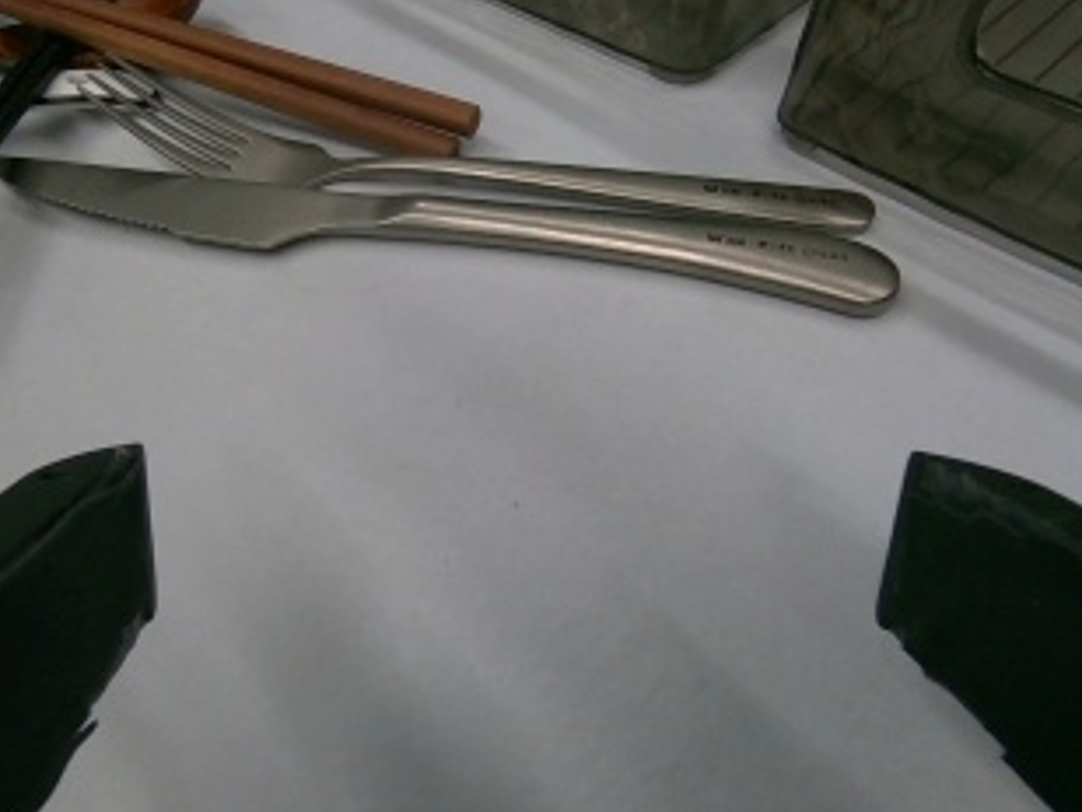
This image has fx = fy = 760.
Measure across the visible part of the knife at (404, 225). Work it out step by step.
True size ≈ 21.6 cm
Edges: (3, 181), (897, 281)
Apparent size = √((897 - 3)² + (281 - 181)²) = 900 px
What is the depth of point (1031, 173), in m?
0.153
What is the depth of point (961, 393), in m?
0.141
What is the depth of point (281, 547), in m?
0.137
